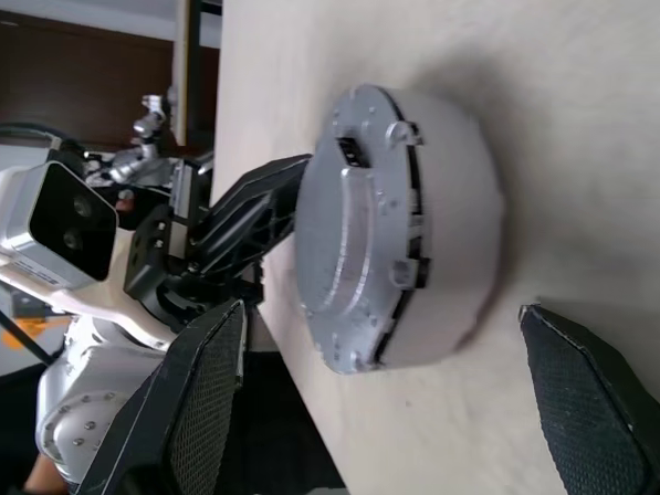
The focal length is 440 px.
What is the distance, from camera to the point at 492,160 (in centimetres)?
11.0

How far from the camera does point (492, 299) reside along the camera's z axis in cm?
11.4

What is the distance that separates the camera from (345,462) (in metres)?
0.200

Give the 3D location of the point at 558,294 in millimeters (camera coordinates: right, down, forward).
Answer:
(51, 10, 98)

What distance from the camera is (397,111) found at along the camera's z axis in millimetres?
100

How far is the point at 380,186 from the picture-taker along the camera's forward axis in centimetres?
10.0

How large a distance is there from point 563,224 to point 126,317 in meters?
0.173

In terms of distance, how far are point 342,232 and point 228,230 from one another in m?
0.081

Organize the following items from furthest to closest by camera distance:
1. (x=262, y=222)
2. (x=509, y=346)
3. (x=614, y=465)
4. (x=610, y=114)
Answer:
(x=262, y=222) > (x=509, y=346) > (x=610, y=114) > (x=614, y=465)

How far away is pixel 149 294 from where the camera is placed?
0.183 metres

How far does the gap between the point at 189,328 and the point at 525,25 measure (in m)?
0.104

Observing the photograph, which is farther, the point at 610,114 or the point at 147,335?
the point at 147,335

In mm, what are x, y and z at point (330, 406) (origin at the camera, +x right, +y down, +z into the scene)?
(0, 78, 214)

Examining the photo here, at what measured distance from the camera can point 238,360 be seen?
3.70 inches

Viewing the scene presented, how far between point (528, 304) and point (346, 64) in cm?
14.0

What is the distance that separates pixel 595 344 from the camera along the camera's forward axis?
77mm

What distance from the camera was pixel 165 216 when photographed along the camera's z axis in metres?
0.188

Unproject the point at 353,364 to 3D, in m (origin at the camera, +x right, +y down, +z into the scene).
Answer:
(0.006, 0.029, 0.107)

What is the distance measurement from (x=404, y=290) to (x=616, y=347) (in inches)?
1.75

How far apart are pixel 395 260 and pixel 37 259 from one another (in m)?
0.136

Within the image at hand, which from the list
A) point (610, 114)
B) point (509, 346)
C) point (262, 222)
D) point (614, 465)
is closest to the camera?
point (614, 465)

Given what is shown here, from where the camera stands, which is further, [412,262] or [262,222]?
[262,222]

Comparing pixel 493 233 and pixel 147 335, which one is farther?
pixel 147 335
